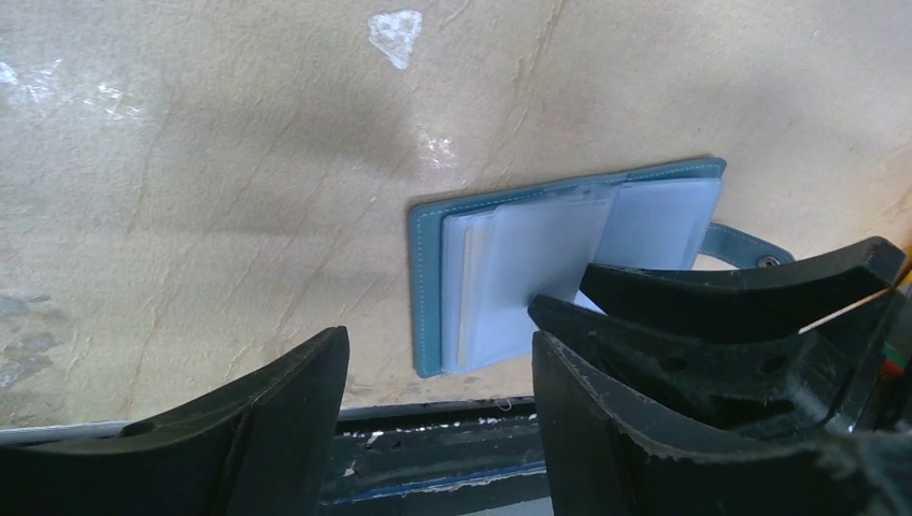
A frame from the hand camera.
Prompt: The card holder seen at (504, 246) closer than 1 inch to the fingertips? Reply YES or NO.
Response: NO

